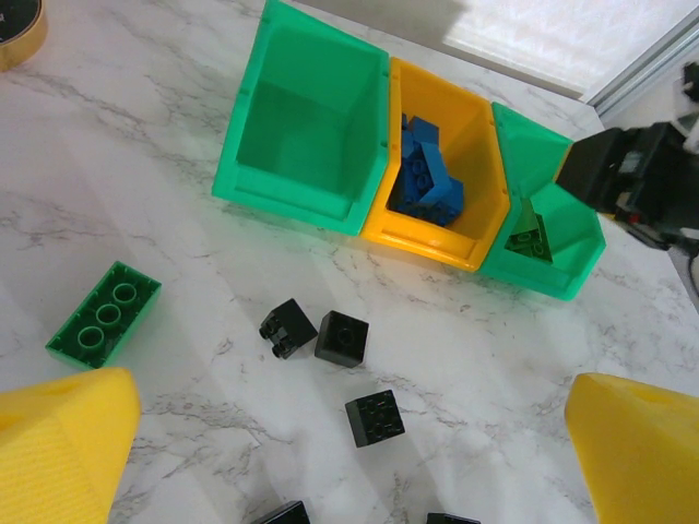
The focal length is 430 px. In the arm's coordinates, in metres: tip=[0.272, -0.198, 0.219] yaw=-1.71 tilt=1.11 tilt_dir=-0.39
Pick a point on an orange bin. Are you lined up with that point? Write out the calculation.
Orange bin: at (462, 115)
Where the gripper would land if it went straight down: (201, 464)
Offset right in the picture ≈ 0.195 m
Offset up in the picture ≈ 0.340 m
Picture right, in the arm's axes = (cos(yaw), sin(yaw)) = (cos(-1.71), sin(-1.71)) = (-0.139, -0.990)
Picture up, in the arm's axes = (-sin(yaw), cos(yaw)) = (0.990, -0.139)
Move = offset right · picture right + offset up · picture up = 0.195 · (-0.139, -0.990) + 0.340 · (0.990, -0.139) = (0.309, -0.240) m
New position = tip + move = (0.272, -0.198) + (0.309, -0.240) = (0.581, -0.438) m
Length of the move = √(0.309² + (-0.240)²) = 0.391 m
Lined up (within 0.02 m)? 0.391 ≥ 0.02, so no
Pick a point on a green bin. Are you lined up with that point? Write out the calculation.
Green bin: at (304, 157)
Where the gripper would land if it went straight down: (201, 464)
Offset right in the picture ≈ 0.045 m
Offset up in the picture ≈ 0.265 m
Picture right, in the arm's axes = (cos(yaw), sin(yaw)) = (cos(-1.71), sin(-1.71)) = (-0.139, -0.990)
Picture up, in the arm's axes = (-sin(yaw), cos(yaw)) = (0.990, -0.139)
Move = offset right · picture right + offset up · picture up = 0.045 · (-0.139, -0.990) + 0.265 · (0.990, -0.139) = (0.256, -0.081) m
New position = tip + move = (0.272, -0.198) + (0.256, -0.081) = (0.528, -0.279) m
Length of the move = √(0.256² + (-0.081)²) = 0.269 m
Lined up (within 0.02 m)? 0.269 ≥ 0.02, so no
